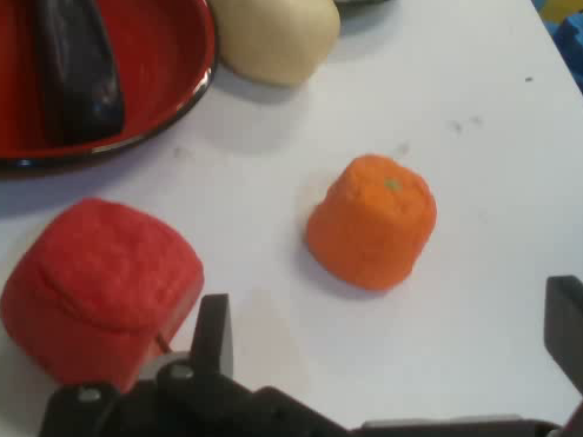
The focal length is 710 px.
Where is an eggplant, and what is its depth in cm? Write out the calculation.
Location: (83, 98)
Edges: (35, 29), (100, 16)
Size in pixels = sqrt((100 - 35)^2 + (29 - 16)^2) = 66 px
Real size: about 3.6 cm
Depth = focal length * real size / size in pixels = 710 * 3.6 / 66 = 38.7 cm
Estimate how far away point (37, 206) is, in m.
0.35
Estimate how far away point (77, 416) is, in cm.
11.5
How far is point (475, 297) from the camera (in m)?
0.39
